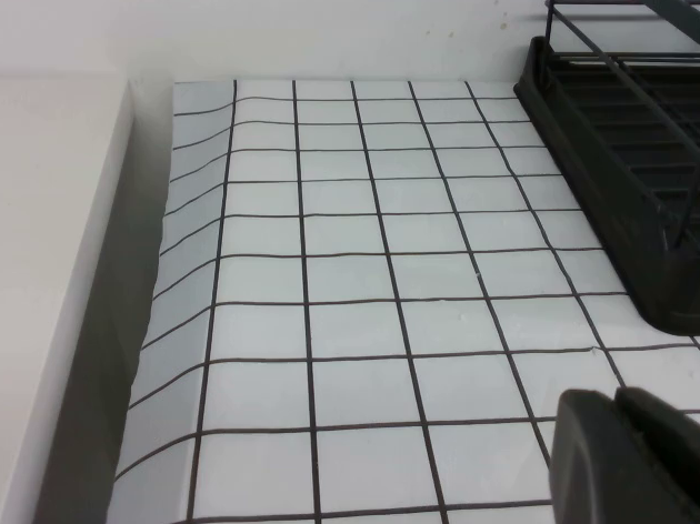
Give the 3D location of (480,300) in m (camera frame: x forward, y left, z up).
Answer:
(0.351, -0.068, -0.020)

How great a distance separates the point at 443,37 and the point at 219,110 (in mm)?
189

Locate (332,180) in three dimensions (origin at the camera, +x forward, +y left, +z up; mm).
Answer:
(433, 11, 53)

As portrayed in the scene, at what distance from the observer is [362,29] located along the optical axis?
0.53 metres

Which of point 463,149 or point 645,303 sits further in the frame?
point 463,149

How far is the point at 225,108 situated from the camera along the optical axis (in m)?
0.50

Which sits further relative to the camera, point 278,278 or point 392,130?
point 392,130

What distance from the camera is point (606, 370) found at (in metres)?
0.32

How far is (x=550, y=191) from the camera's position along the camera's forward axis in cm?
44.0

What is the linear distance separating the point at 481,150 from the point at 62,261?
283mm

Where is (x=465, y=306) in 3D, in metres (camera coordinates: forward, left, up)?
(0.345, -0.059, -0.023)

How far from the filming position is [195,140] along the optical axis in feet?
1.53

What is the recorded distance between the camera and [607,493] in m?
0.08

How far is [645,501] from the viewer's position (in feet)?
0.26

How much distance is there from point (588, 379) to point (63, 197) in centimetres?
30.7

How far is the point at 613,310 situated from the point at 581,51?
0.974ft

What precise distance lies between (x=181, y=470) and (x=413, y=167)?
263mm

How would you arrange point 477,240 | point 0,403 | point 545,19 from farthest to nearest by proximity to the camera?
1. point 545,19
2. point 477,240
3. point 0,403

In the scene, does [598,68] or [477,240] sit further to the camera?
[598,68]

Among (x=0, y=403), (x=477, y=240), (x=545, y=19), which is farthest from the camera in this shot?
(x=545, y=19)

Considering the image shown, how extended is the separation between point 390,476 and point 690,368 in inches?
6.36

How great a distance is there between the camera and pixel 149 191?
0.58 metres

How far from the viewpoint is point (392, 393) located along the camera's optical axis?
0.974 ft
